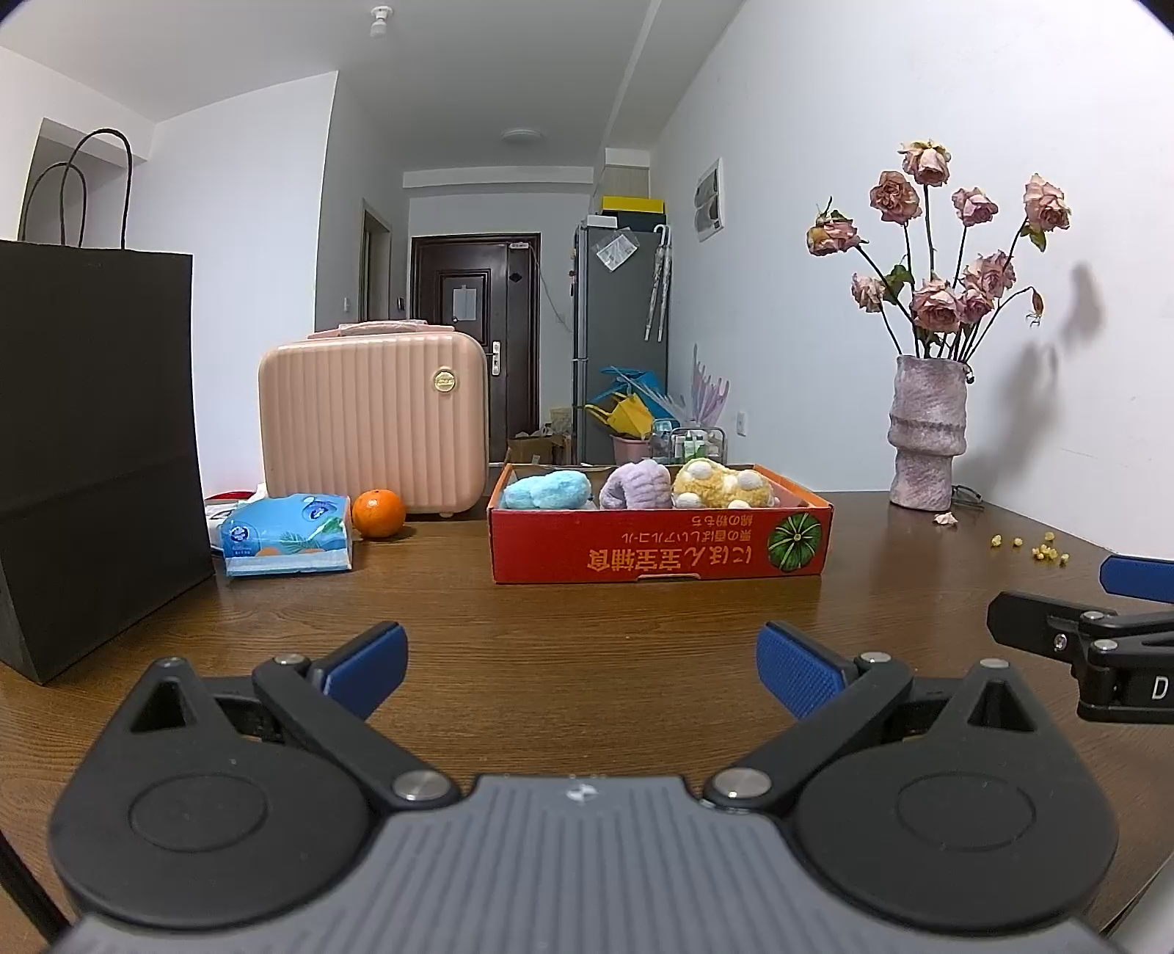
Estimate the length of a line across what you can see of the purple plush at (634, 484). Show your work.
Actual span ~ 7.1 cm
Opposite edges: (604, 485), (671, 483)
Span in pixels = sqrt((671 - 604)**2 + (485 - 483)**2) = 67 px
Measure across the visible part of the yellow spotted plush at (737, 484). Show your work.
Actual span ~ 9.8 cm
Opposite edges: (674, 481), (772, 486)
Span in pixels = sqrt((772 - 674)**2 + (486 - 481)**2) = 98 px
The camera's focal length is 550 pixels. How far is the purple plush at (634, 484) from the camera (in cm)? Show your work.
Depth = focal length * actual span / span in pixels = 550 * 7.1 / 67 = 58.3 cm
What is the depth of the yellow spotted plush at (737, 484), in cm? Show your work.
Depth = focal length * actual span / span in pixels = 550 * 9.8 / 98 = 55.0 cm
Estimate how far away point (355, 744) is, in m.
0.067
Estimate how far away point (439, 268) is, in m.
4.618
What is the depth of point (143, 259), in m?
0.336
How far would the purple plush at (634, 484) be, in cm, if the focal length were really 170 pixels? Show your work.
Depth = focal length * actual span / span in pixels = 170 * 7.1 / 67 = 18.0 cm
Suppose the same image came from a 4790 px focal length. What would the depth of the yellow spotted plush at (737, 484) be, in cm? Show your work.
Depth = focal length * actual span / span in pixels = 4790 * 9.8 / 98 = 479.0 cm
